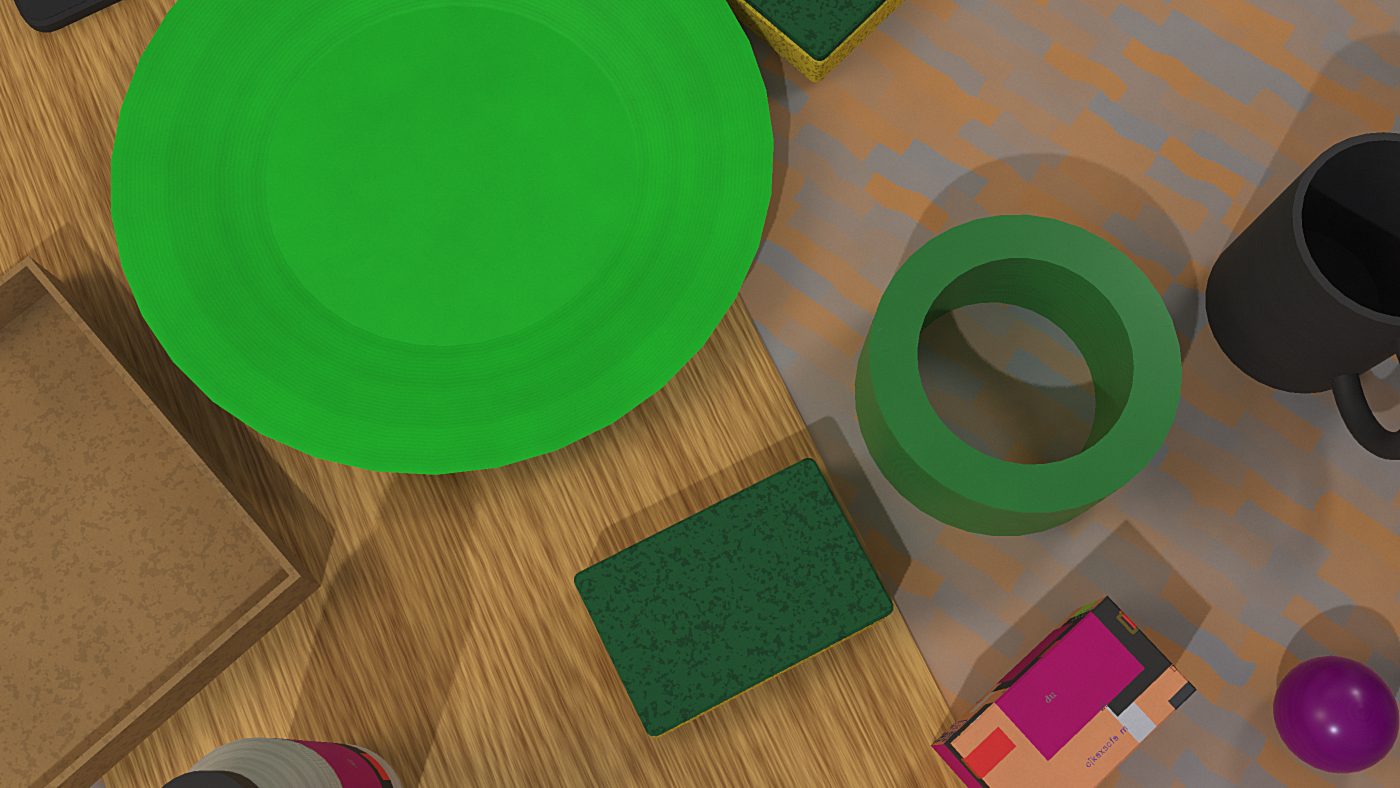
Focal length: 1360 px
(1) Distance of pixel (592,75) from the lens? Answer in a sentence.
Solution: The distance between the lens and pixel (592,75) is 21.8 inches.
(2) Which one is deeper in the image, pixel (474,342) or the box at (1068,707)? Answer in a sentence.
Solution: Between the box at (1068,707) and pixel (474,342), the more distant from the lens is pixel (474,342).
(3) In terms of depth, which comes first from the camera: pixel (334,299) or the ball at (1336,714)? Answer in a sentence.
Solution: Measured from the camera, the closer of pixel (334,299) and the ball at (1336,714) is the ball at (1336,714).
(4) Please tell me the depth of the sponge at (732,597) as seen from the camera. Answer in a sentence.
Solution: Judging by eye, the sponge at (732,597) is 18.7 inches from the camera.
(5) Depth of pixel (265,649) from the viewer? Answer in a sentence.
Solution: Relative to the camera, pixel (265,649) sits at a depth of 19.5 inches.
